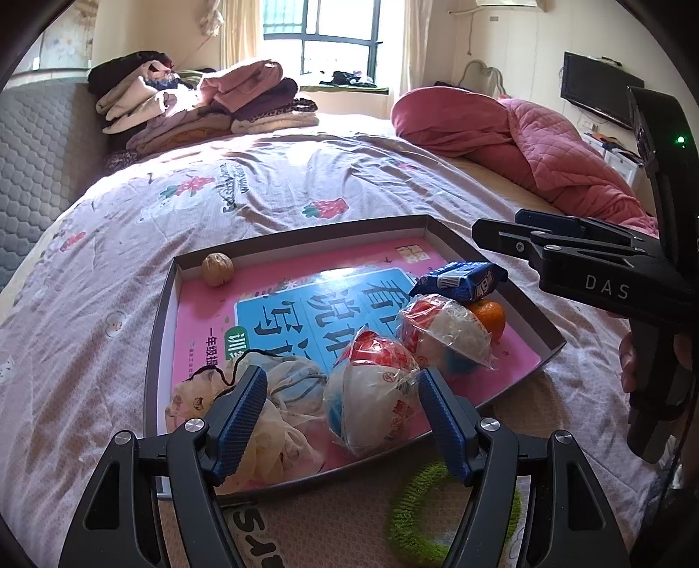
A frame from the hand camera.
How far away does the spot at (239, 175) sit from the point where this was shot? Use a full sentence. Measured from the camera, the spot at (239, 175) is 46cm away.
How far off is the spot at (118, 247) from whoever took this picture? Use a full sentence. The range from the camera to the spot at (118, 247) is 28cm.
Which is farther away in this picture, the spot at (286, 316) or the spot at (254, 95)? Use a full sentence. Between the spot at (286, 316) and the spot at (254, 95), the more distant from the lens is the spot at (254, 95).
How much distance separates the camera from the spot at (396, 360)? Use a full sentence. In this image, the depth of the spot at (396, 360) is roughly 13cm.
